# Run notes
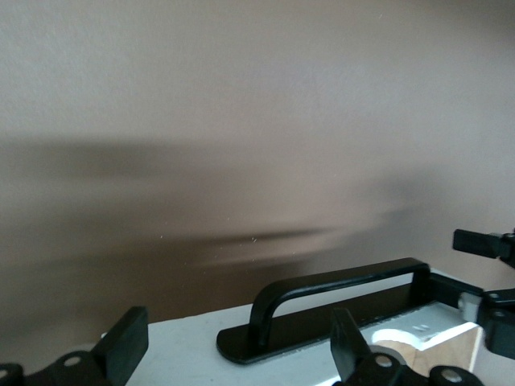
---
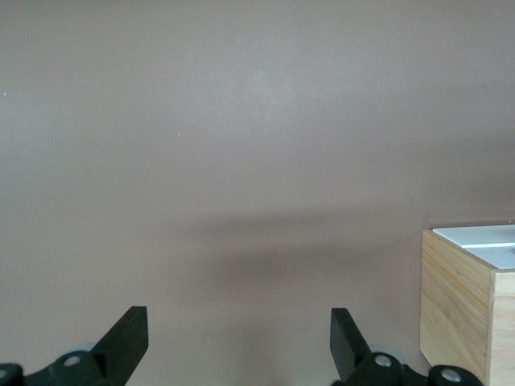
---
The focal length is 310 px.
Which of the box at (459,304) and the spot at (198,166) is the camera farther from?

the spot at (198,166)

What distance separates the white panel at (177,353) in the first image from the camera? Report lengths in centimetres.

roughly 16.9 centimeters

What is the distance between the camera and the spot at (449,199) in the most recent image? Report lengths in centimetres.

roughly 58.5 centimeters

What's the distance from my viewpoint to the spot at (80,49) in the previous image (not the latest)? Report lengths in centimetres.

roughly 22.7 centimeters

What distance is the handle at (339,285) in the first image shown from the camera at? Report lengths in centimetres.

roughly 20.4 centimeters

